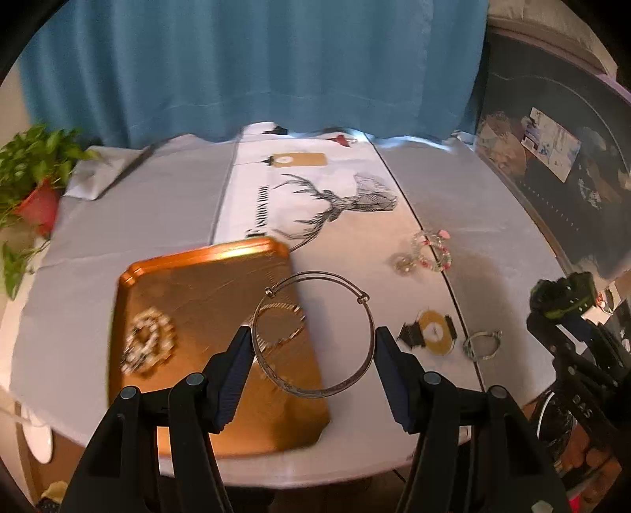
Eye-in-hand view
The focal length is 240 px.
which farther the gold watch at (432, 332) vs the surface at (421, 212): the surface at (421, 212)
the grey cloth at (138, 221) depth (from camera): 0.35 meters
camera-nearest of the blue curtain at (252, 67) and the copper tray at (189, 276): the copper tray
